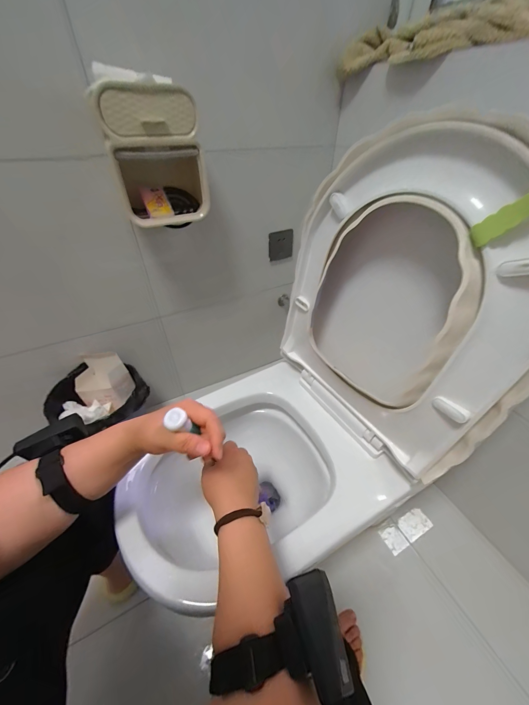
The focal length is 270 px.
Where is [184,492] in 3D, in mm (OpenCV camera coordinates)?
(-175, 307, 583)

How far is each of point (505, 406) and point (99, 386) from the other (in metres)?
0.95

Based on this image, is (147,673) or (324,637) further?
(147,673)

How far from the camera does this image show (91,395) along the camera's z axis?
777mm

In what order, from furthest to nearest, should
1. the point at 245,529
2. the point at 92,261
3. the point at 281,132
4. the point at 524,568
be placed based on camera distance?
the point at 524,568
the point at 281,132
the point at 92,261
the point at 245,529

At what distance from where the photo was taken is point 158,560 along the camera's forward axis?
14.46 inches

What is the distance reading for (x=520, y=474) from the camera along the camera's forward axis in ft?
3.65

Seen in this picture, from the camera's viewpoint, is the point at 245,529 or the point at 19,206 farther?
the point at 19,206

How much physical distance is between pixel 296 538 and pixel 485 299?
1.284 ft

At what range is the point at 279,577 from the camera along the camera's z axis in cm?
24.2

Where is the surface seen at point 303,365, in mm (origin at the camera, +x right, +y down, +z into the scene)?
(85, 28, 576)

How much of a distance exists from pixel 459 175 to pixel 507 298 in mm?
162

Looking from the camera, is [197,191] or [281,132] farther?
[281,132]

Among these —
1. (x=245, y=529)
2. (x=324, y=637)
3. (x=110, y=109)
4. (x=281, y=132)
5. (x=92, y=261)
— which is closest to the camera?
(x=324, y=637)

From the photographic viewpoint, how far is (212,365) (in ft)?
4.43

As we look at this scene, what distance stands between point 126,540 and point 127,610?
0.44 metres

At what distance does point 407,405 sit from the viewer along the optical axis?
375mm

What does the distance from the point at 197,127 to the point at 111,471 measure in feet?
1.94

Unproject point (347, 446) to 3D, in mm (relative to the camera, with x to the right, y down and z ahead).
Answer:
(163, 185, 520)

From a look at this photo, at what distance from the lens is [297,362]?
587 millimetres

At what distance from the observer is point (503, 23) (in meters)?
0.42

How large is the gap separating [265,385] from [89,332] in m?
0.59

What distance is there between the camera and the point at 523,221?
0.24m
